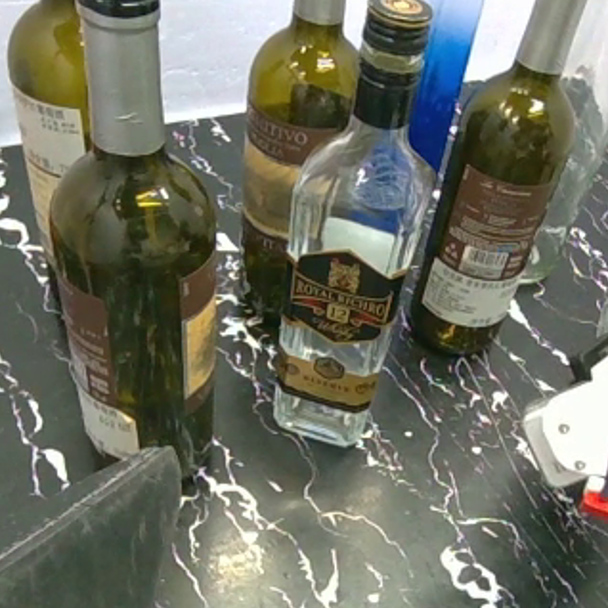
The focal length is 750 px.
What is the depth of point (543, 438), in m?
0.367
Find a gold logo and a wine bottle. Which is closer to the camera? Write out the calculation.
Gold logo: pixel (347, 274), depth ≈ 39.3 cm
Wine bottle: pixel (517, 127), depth ≈ 44.6 cm
Depths: 39.3 < 44.6
Answer: gold logo
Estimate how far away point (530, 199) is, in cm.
47.4
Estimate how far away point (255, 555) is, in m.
0.443
